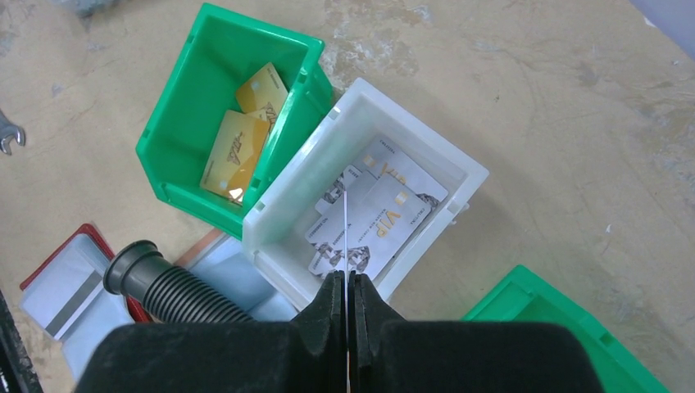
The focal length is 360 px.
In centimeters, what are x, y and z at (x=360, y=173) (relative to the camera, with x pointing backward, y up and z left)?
(-33.6, 2.5, -0.6)

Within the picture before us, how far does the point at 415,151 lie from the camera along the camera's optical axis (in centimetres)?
30.1

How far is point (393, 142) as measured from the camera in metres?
0.334

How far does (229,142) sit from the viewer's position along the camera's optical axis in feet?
1.197

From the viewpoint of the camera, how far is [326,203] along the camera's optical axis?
0.338 meters

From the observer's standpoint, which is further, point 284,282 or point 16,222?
point 16,222

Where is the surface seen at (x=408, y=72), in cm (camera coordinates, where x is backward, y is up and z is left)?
(-34.6, 12.5, -5.3)

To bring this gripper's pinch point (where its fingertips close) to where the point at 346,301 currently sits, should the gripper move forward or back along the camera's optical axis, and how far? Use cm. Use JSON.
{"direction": "back", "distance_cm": 4.1}

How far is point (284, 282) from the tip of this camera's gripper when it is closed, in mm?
169

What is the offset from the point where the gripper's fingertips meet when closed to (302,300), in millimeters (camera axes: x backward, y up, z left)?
(-153, -49, 41)

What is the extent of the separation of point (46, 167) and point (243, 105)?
262mm

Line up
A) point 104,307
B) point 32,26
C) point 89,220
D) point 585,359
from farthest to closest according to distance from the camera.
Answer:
point 32,26
point 89,220
point 104,307
point 585,359

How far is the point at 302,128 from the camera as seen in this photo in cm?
30.9

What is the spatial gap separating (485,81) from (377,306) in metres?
0.296

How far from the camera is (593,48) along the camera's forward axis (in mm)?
316

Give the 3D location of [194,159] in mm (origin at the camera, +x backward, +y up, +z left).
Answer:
(-355, 41, 159)

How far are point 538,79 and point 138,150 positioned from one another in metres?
0.360

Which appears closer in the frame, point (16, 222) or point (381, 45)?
point (381, 45)

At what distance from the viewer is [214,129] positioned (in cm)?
36.6

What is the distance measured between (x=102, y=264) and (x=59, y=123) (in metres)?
0.191

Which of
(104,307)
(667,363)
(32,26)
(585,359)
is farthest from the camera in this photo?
(32,26)

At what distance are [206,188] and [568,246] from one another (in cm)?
34.6

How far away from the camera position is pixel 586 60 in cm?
31.6

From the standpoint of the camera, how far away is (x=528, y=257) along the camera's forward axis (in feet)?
1.008

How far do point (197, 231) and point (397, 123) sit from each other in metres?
0.239

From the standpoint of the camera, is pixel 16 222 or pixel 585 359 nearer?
pixel 585 359

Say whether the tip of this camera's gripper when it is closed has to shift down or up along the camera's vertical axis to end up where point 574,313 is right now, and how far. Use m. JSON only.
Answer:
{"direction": "down", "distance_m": 0.039}
